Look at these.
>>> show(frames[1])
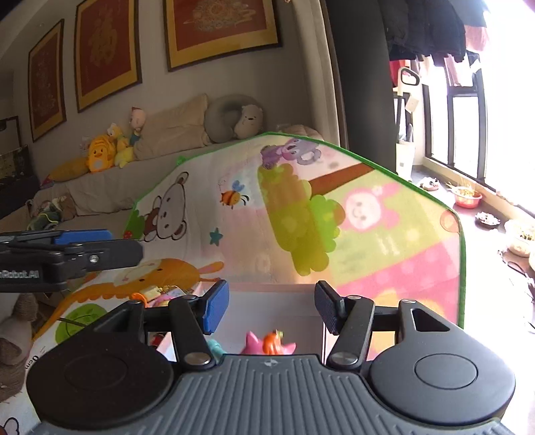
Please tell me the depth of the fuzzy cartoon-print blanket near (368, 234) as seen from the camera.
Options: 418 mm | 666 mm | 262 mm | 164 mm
418 mm

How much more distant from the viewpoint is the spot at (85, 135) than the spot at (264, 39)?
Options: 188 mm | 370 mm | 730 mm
370 mm

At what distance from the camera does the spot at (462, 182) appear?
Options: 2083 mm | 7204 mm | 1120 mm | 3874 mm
2083 mm

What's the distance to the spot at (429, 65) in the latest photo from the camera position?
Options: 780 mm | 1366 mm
1366 mm

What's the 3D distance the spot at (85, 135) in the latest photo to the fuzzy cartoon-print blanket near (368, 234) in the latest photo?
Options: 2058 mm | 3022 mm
2058 mm

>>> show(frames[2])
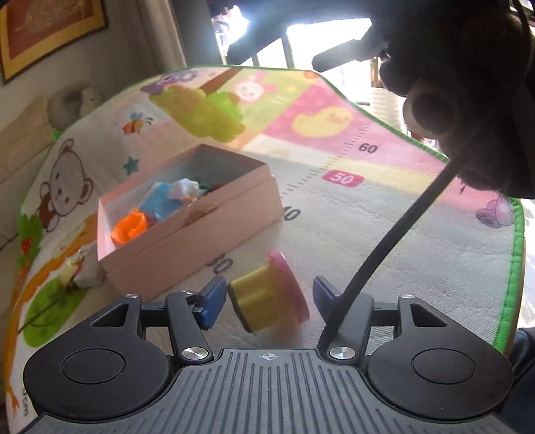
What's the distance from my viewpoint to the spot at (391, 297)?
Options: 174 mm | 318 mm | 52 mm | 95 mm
174 mm

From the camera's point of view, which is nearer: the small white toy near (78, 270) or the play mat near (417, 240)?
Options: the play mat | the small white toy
the play mat

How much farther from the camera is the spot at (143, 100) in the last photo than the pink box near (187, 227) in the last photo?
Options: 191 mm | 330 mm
330 mm

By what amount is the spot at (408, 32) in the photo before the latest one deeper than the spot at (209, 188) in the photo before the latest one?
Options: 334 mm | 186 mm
334 mm

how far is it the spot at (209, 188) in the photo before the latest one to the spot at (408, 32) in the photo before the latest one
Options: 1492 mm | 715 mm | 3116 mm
1492 mm

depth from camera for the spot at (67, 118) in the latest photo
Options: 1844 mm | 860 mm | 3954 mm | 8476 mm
860 mm

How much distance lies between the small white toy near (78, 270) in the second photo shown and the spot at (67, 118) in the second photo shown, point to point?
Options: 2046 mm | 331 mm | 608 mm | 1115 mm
1115 mm

